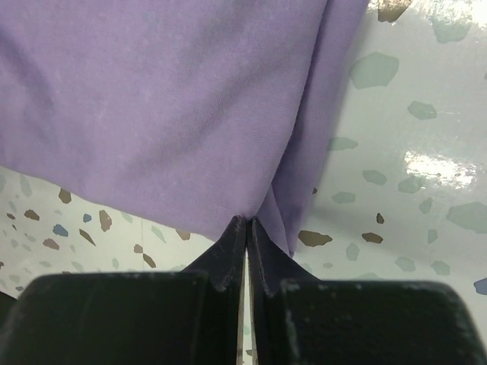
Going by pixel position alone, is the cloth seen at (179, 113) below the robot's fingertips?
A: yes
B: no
B

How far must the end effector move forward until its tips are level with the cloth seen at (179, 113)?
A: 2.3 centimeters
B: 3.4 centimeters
B

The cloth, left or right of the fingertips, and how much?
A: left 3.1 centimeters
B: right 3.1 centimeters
A

